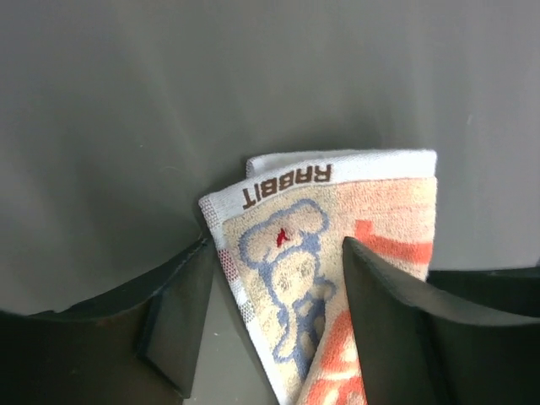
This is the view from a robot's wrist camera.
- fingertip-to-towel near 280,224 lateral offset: right 0.2 cm
